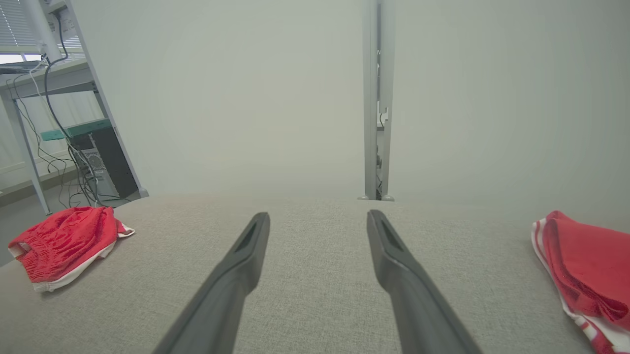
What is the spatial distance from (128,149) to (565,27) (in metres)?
1.334

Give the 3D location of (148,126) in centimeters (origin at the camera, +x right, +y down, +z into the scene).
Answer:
(-59.9, -25.0, 86.5)

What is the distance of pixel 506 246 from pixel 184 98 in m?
0.897

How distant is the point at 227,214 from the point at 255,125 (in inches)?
15.60

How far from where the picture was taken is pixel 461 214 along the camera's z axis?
1.251 feet

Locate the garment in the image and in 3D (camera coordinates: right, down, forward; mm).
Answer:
[64, 236], at (-371, 61, 346)

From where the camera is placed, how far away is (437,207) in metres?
0.405

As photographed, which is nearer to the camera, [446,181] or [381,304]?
[381,304]

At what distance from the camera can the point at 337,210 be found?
41.6cm

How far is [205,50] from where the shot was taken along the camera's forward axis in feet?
2.279

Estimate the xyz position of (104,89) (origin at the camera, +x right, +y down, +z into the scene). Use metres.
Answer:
(-0.754, -0.383, 0.848)

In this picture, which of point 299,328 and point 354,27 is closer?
point 299,328

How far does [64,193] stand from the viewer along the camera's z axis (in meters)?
1.498

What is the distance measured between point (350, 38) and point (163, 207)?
578 mm

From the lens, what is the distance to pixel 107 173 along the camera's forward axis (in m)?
1.340

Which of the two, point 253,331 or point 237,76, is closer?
point 253,331

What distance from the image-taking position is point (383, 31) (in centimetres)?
56.7

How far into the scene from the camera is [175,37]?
70.1cm
